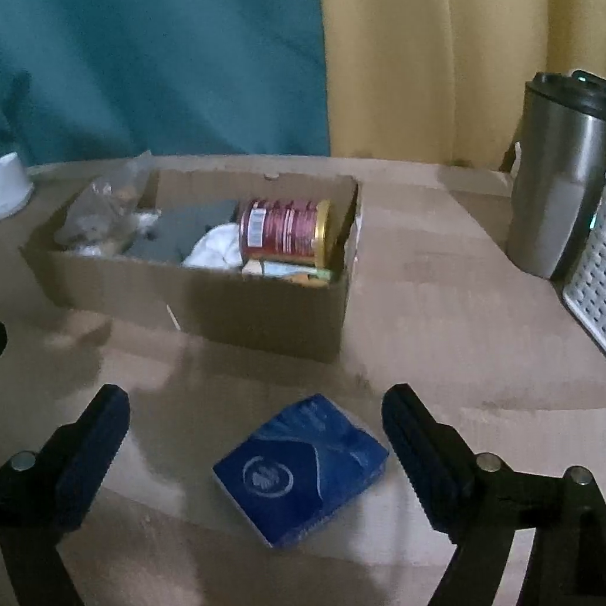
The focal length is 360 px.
the red can grip opening:
4.3 centimeters
larger camera distance the white desk lamp or the cardboard box at (x=226, y=307):
the white desk lamp
the blue packet/the red can closer to camera:
the blue packet
